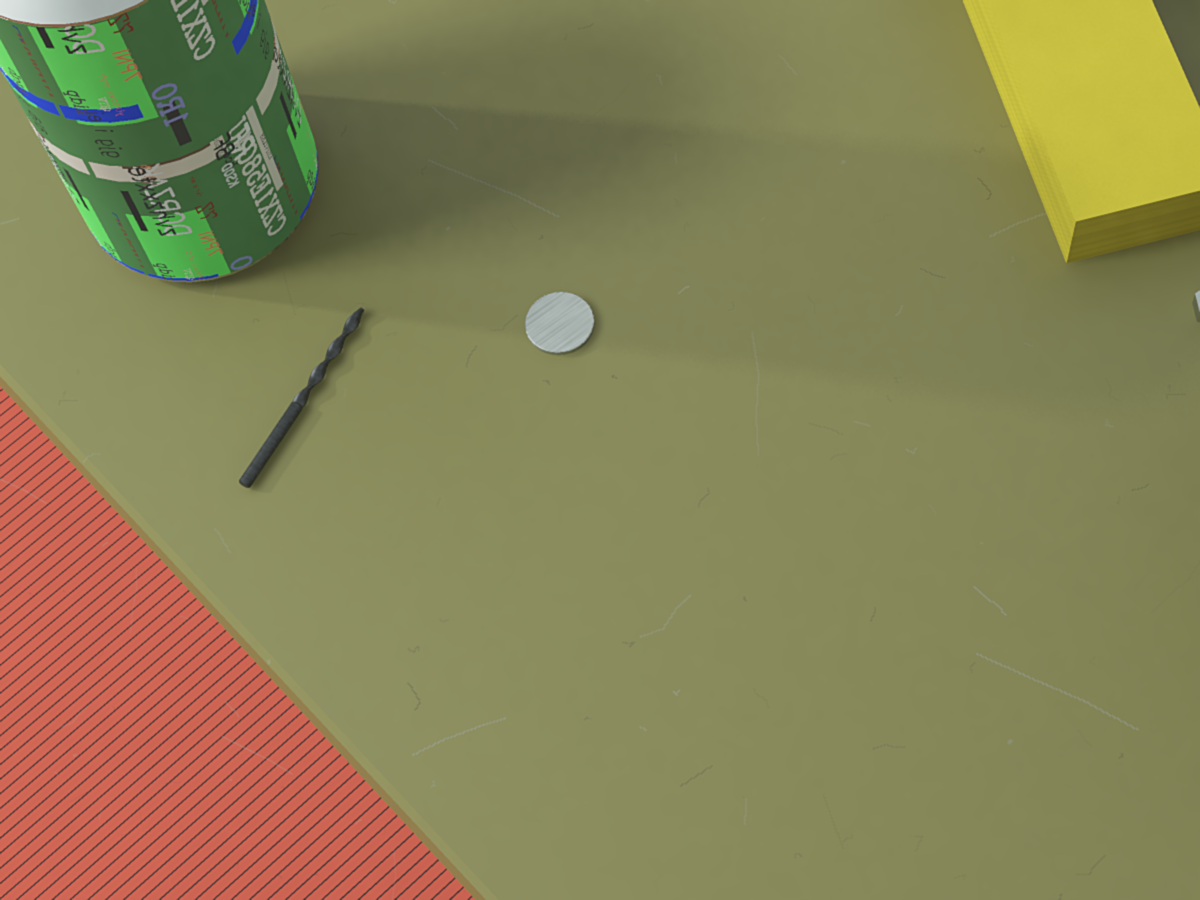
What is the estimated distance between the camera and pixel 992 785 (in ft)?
1.670

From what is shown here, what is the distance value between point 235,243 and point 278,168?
2.4cm

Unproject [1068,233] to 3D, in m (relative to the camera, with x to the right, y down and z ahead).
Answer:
(0.121, -0.056, 0.559)

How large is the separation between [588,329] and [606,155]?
0.056 meters

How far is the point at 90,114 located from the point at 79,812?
107.1 centimetres

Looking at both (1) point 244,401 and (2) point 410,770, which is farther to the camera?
(1) point 244,401

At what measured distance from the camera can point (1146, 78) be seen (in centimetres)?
56.6

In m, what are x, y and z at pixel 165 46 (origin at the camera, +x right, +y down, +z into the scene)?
(-0.100, -0.093, 0.497)

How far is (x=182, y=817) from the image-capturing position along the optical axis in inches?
58.82

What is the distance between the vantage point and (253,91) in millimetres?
535

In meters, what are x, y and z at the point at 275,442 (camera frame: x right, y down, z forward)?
(-0.084, -0.002, 0.561)

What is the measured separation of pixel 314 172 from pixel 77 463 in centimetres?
10.1

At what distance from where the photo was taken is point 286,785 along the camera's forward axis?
1.498 metres

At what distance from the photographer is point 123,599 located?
5.149ft

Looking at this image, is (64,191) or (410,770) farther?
(64,191)

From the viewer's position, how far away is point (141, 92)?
0.507 meters

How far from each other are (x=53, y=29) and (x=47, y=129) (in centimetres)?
5.1

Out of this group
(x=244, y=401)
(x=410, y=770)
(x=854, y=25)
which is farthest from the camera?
(x=854, y=25)

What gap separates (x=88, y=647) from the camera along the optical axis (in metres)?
1.555

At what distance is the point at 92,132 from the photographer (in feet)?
1.705

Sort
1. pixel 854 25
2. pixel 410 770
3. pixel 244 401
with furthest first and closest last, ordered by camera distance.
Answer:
pixel 854 25 → pixel 244 401 → pixel 410 770

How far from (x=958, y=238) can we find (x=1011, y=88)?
4.4 centimetres
